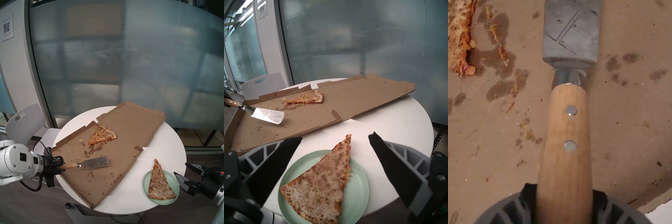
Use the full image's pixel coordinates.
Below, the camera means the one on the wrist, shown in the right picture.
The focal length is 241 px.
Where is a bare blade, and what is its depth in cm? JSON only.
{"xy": [572, 17], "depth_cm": 21.7}
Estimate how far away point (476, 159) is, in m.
0.286
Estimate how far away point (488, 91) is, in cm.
29.4
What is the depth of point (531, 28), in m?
0.282
